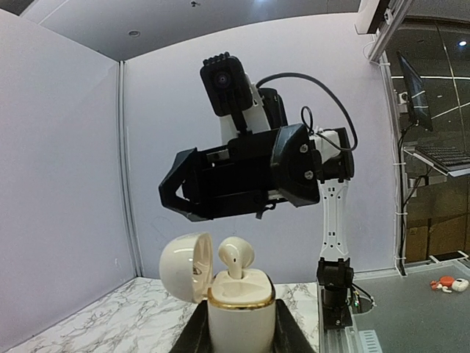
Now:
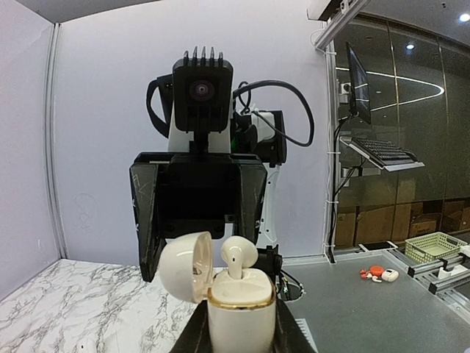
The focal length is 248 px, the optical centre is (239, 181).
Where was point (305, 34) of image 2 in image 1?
[357, 48]
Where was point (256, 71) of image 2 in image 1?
[317, 91]
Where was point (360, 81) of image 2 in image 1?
[417, 90]
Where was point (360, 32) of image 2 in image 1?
[412, 36]
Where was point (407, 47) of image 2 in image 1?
[460, 44]
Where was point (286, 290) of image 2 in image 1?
[357, 303]
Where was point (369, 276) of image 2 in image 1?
[439, 286]
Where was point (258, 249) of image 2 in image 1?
[328, 262]
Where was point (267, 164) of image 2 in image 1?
[336, 179]
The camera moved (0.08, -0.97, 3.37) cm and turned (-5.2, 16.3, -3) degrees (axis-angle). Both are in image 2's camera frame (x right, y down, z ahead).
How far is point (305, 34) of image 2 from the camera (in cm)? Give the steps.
Same point in image 1: (357, 48)
Lens distortion: too large to triangulate
Depth by eye ≈ 70.7 cm
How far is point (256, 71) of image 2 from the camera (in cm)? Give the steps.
Same point in image 1: (317, 91)
Lens distortion: too large to triangulate
Depth by eye ≈ 72.9 cm
